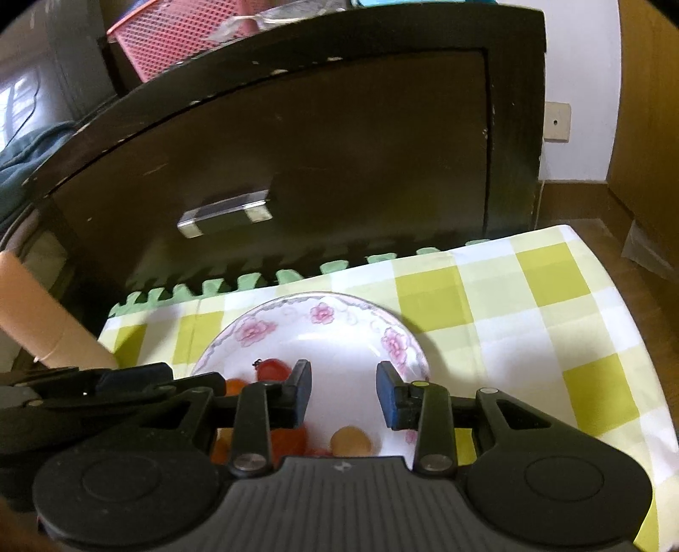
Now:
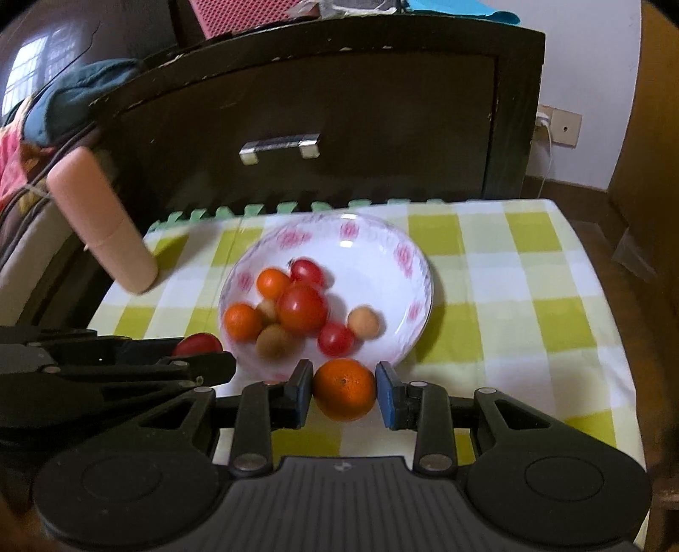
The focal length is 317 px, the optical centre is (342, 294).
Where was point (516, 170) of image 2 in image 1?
[523, 194]
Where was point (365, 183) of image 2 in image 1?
[337, 239]
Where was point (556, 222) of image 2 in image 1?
[578, 255]
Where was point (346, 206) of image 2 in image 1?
[318, 273]
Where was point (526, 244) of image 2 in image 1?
[547, 294]
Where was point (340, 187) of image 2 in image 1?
[307, 247]
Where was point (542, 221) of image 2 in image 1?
[562, 258]
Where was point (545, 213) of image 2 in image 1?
[564, 245]
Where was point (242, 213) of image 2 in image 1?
[200, 292]
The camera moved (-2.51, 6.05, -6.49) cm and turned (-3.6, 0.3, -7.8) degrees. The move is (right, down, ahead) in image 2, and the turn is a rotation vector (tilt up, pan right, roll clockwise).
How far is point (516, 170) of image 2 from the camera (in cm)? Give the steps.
Match in image 1: (523, 194)
Lens distortion: too large to triangulate
Depth ~ 29.7 cm
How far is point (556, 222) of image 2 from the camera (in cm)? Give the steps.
Match in image 1: (578, 255)
Lens distortion: too large to triangulate
Depth ~ 29.4 cm
